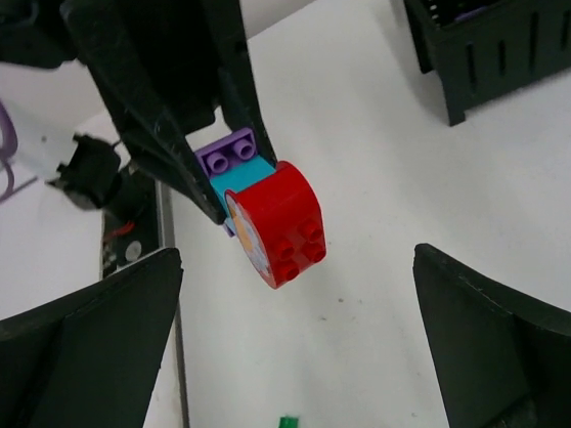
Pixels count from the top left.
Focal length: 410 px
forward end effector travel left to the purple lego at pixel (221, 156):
72 mm
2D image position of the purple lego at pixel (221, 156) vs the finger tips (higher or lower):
higher
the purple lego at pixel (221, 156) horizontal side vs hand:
left
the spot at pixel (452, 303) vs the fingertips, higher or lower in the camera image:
lower
